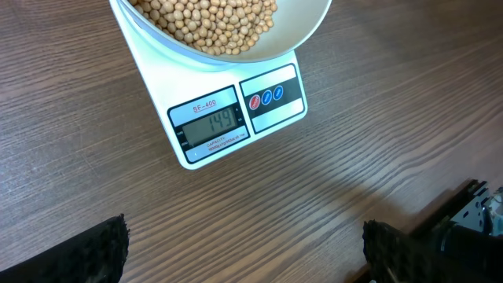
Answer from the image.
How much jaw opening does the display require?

approx. 2.0 cm

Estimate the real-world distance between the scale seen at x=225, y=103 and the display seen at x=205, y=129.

approx. 3.1 cm

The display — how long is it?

approx. 5.0 cm

